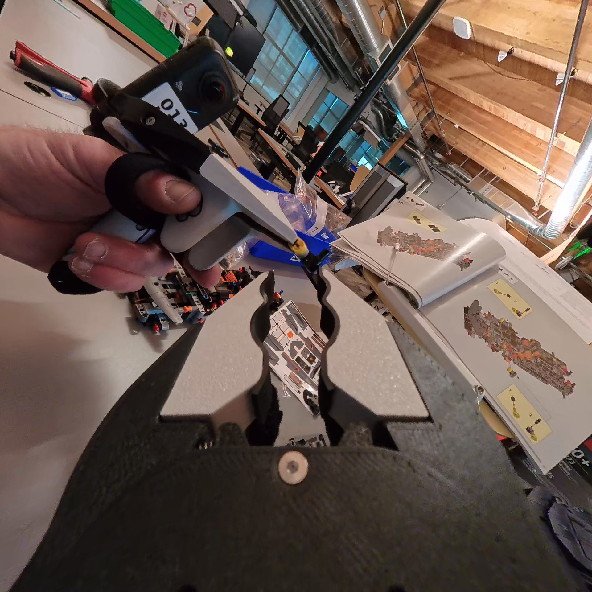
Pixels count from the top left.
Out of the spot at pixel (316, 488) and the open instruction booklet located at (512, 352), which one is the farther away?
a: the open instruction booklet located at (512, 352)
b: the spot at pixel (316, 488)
a
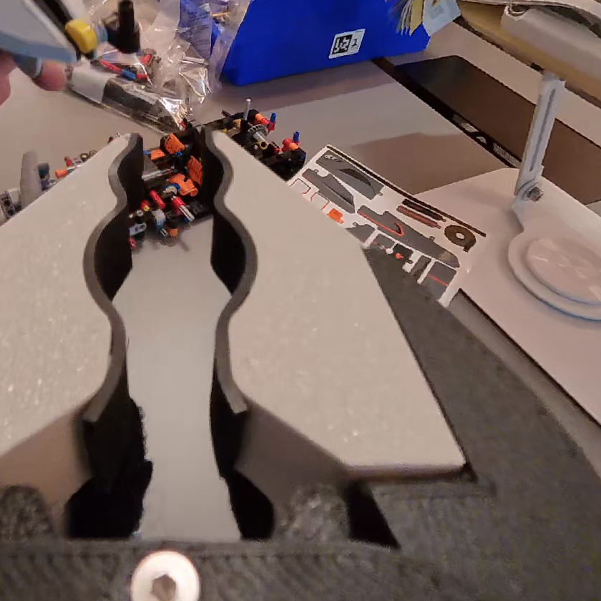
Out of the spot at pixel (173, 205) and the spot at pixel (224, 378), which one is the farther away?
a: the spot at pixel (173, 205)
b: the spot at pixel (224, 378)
a
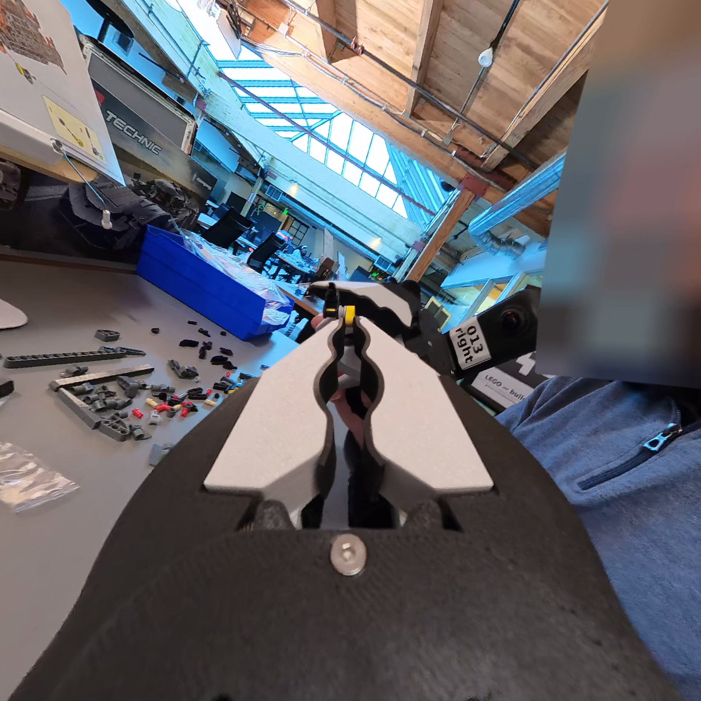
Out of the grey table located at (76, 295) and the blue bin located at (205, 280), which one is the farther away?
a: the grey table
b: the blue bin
b
